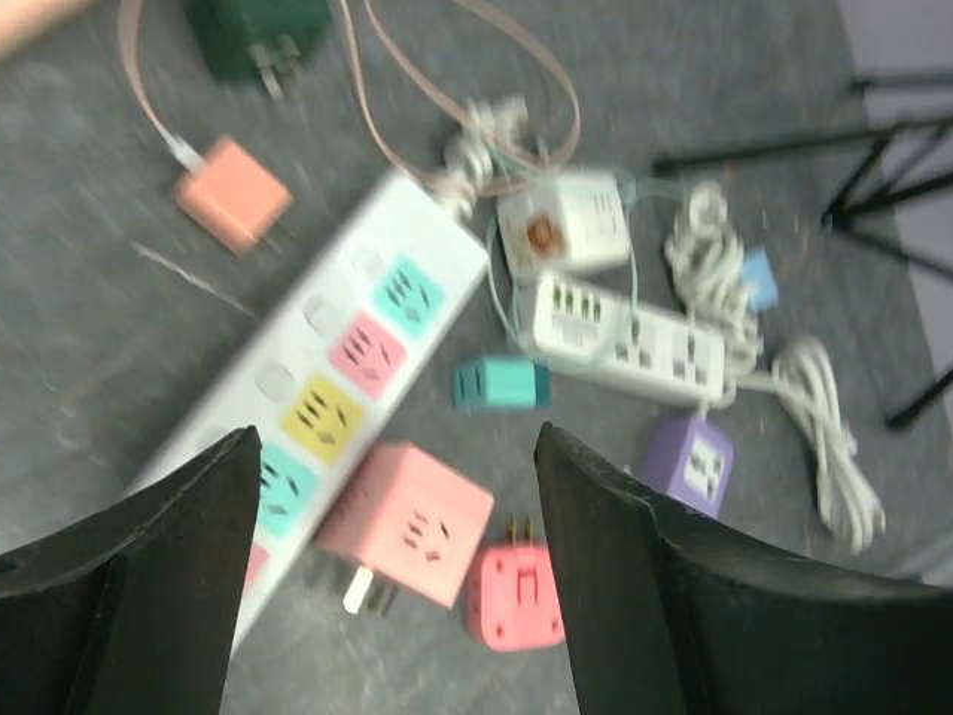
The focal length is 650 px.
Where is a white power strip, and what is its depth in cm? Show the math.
Position in the image: (316, 383)
Edge pixels: (238, 359), (368, 446)
Apparent size = sqrt((368 - 238)^2 + (446 - 359)^2) = 156 px
Real size: about 7.9 cm
Distance = focal length * real size / apparent size = 650 * 7.9 / 156 = 32.9 cm
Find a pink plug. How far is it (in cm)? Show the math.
Position in the image: (514, 602)
Edge pixels: (503, 546), (520, 650)
Apparent size = sqrt((520 - 503)^2 + (650 - 546)^2) = 105 px
Real size: about 6.0 cm
Distance = focal length * real size / apparent size = 650 * 6.0 / 105 = 37.1 cm
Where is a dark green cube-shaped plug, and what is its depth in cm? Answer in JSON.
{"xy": [255, 33], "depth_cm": 31.7}
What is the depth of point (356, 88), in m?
0.396
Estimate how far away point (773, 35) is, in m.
0.626
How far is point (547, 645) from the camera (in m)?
0.380
